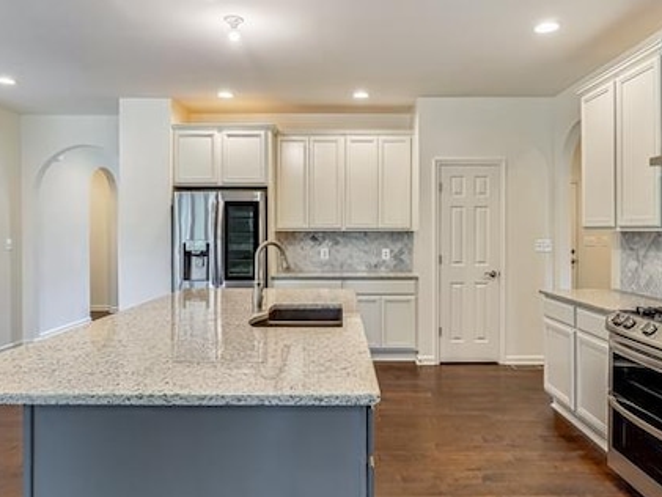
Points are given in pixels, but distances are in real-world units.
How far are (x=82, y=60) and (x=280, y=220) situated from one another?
2360mm

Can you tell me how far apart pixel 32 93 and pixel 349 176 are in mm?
3227

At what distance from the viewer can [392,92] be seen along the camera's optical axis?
17.5 ft

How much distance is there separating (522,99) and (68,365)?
517 centimetres

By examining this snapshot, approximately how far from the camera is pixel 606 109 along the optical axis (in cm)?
360

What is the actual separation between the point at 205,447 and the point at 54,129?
614 centimetres

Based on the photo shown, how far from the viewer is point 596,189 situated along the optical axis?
3.74 meters

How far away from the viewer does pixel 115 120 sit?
21.4 feet

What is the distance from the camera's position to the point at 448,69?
4.61 meters

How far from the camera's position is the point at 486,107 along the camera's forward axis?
5.58 meters

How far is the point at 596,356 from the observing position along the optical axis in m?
3.23

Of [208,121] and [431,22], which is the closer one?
[431,22]

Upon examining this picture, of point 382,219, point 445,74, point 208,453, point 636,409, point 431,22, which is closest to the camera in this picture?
point 208,453

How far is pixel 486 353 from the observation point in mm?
5565

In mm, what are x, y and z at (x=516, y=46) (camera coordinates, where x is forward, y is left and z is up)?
(4047, -1369, 1487)

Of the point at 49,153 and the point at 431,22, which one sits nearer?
the point at 431,22

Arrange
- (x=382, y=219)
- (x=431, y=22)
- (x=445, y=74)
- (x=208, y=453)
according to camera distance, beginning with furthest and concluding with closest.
(x=382, y=219), (x=445, y=74), (x=431, y=22), (x=208, y=453)

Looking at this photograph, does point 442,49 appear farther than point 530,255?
No

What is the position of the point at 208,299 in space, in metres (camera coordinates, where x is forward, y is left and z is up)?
(3.26, 0.72, -0.30)

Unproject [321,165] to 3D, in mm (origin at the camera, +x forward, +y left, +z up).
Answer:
(5848, 97, 874)

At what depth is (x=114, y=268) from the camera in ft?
30.6

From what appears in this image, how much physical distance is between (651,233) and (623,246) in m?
0.38

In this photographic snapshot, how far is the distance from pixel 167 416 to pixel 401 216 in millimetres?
4623
